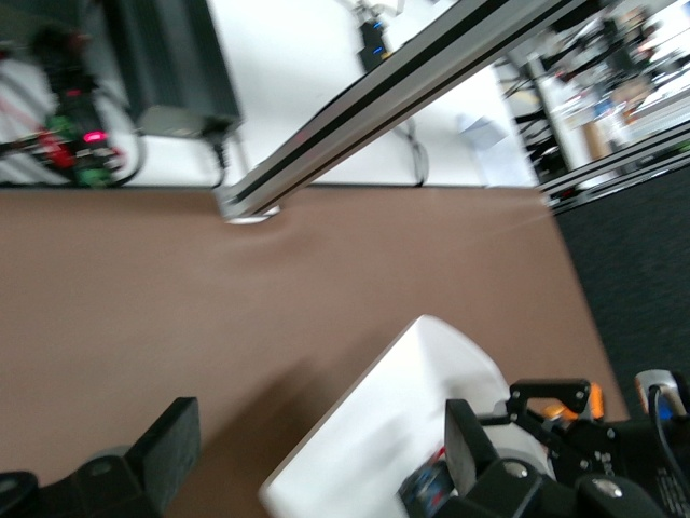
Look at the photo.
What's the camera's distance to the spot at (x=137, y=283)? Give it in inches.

16.4in.

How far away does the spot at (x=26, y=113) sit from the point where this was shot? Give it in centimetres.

39.3cm.

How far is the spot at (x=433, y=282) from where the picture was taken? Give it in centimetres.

79.3cm.

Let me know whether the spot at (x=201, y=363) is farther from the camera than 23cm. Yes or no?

Yes.

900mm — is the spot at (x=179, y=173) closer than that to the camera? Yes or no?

Yes.

